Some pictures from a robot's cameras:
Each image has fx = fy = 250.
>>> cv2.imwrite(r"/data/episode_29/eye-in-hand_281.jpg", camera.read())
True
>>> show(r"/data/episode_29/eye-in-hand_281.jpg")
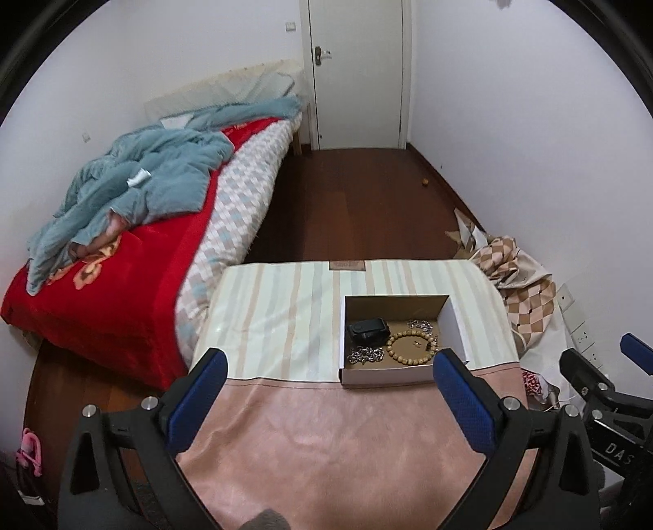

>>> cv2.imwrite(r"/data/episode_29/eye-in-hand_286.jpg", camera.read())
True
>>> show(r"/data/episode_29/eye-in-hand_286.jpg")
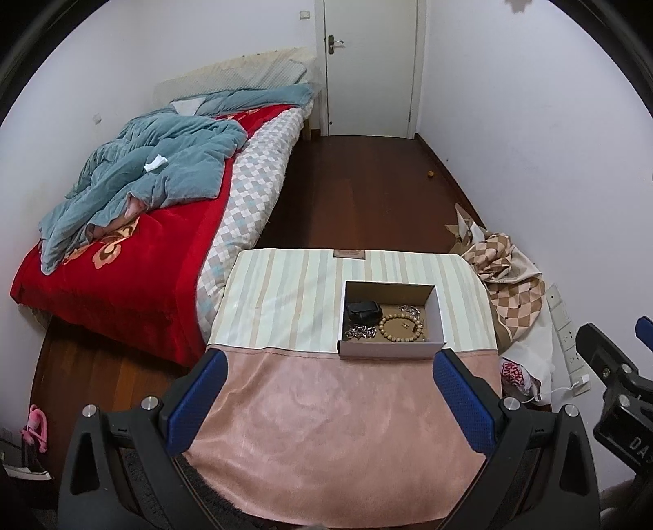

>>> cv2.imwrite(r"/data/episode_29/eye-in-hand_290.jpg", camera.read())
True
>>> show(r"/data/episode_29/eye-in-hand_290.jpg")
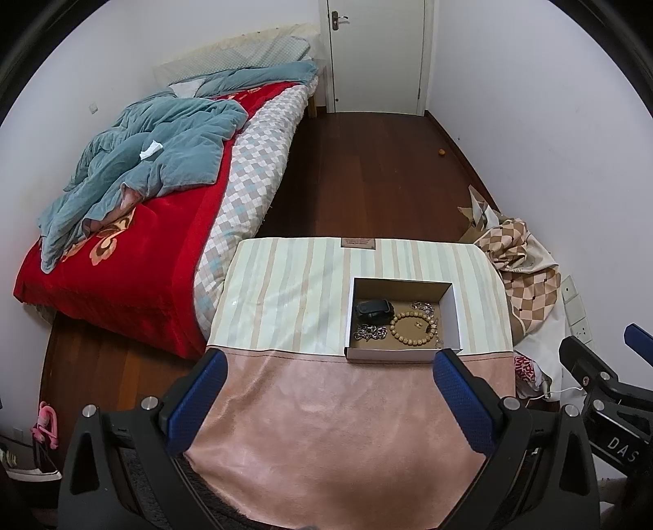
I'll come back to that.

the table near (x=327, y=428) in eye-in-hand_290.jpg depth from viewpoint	13 in.
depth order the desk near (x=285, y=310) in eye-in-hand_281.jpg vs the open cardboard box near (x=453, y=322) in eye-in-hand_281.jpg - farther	The desk.
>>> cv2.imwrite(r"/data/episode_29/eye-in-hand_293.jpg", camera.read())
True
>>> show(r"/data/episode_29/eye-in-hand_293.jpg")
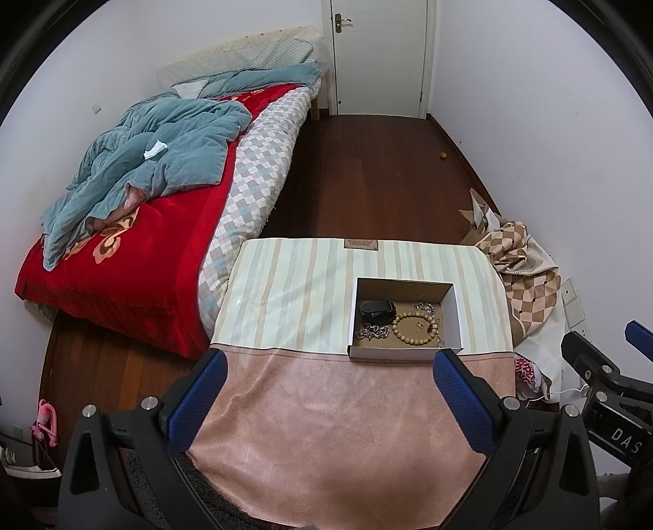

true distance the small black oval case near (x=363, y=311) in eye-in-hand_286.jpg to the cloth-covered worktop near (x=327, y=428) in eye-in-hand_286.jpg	8 in.
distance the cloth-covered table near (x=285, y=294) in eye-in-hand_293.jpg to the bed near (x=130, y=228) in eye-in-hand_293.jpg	21 in.
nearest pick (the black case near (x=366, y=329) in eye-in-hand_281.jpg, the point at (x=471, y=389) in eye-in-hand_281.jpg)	The point at (x=471, y=389) in eye-in-hand_281.jpg.
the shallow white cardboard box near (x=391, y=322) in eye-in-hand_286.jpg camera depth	18 in.
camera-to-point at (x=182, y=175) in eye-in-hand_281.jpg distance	25 in.
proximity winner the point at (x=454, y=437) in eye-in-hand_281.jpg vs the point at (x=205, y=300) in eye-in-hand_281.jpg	The point at (x=454, y=437) in eye-in-hand_281.jpg.
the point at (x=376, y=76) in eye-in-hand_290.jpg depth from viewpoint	64 in.
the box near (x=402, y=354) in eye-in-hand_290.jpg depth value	14 in.
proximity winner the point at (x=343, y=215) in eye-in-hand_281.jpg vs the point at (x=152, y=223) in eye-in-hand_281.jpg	The point at (x=152, y=223) in eye-in-hand_281.jpg.
